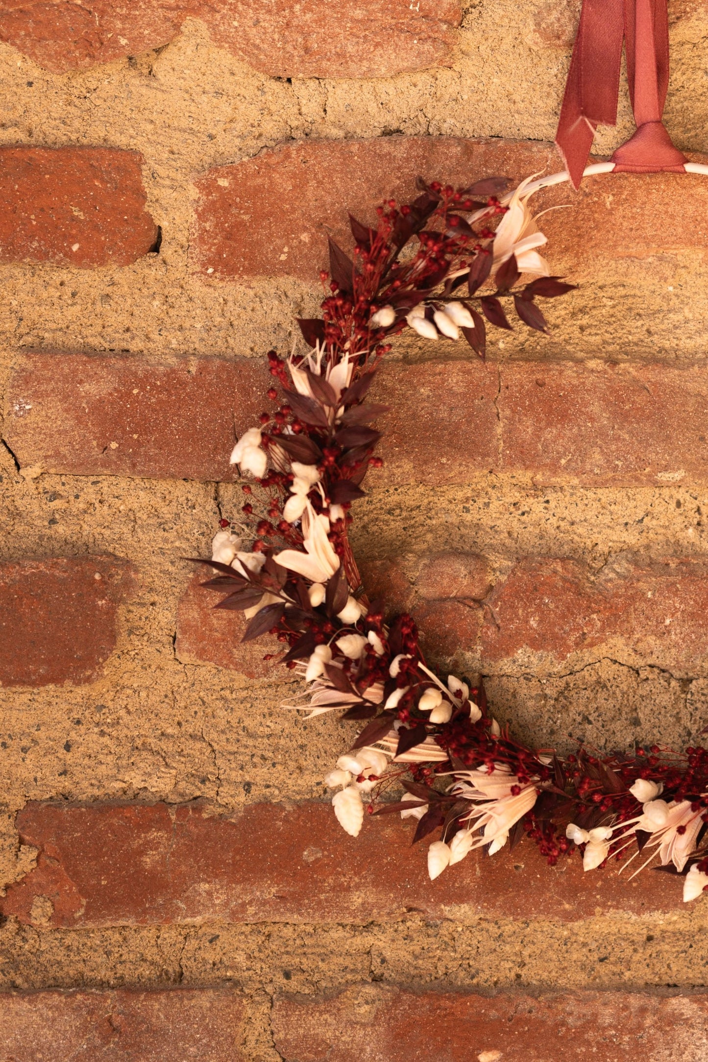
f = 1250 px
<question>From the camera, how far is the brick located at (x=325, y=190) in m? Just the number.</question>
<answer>0.608</answer>
